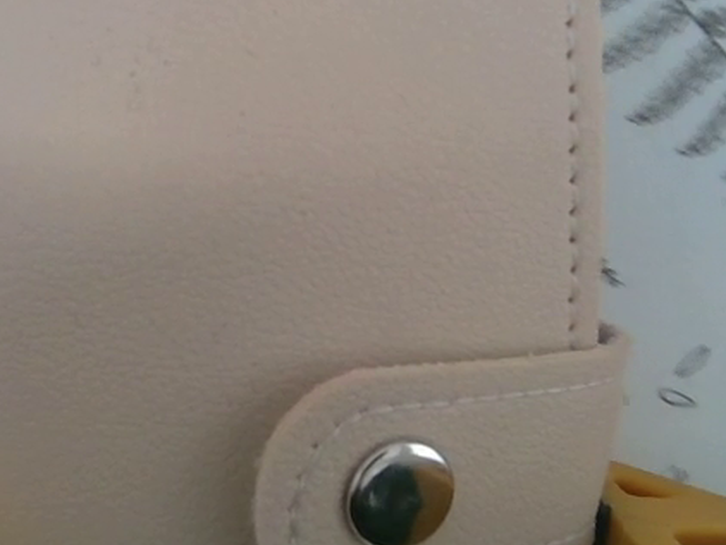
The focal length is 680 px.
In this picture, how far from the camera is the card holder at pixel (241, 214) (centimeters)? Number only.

5.7

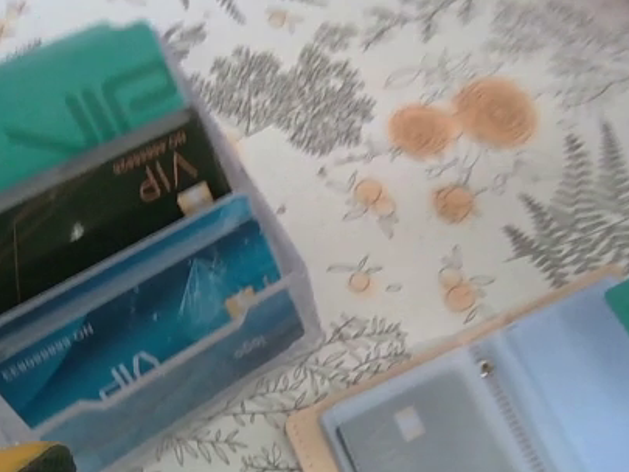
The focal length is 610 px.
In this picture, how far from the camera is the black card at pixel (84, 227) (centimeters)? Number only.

19.7

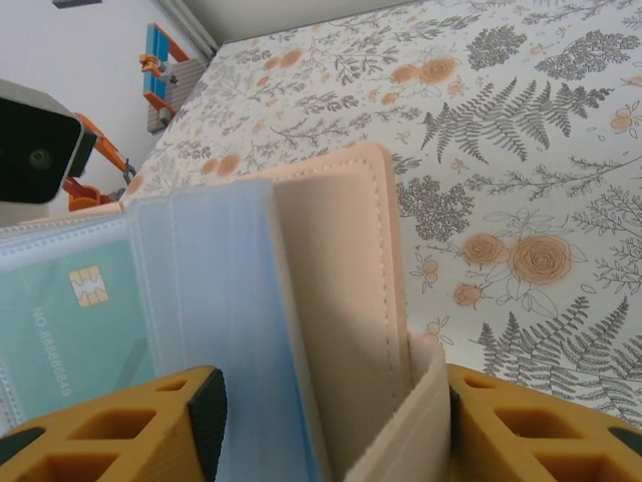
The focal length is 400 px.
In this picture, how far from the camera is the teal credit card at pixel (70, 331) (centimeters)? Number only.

11.6

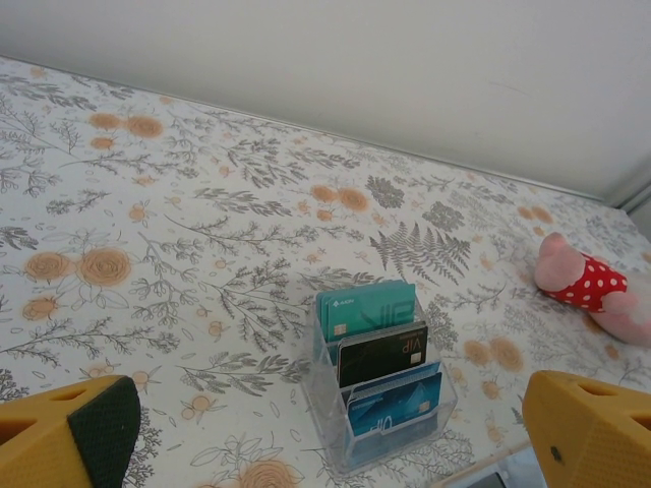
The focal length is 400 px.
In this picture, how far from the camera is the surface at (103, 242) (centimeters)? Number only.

35.1

